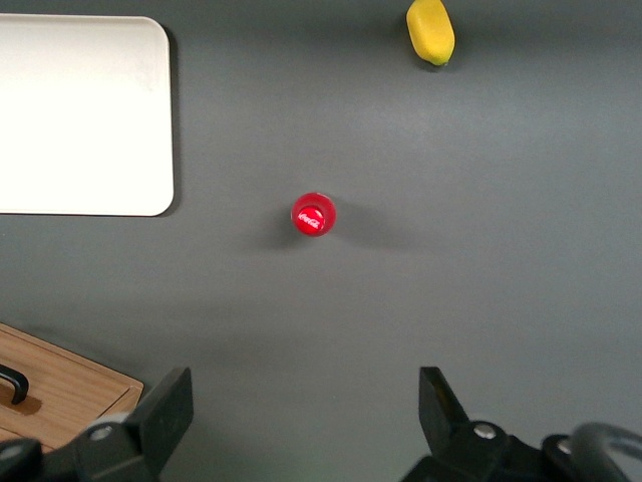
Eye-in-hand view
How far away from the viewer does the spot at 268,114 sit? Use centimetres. 53.7 centimetres
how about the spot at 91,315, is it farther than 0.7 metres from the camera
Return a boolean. false
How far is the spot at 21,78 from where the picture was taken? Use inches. 20.9 inches
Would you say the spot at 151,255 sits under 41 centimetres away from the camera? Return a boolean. false
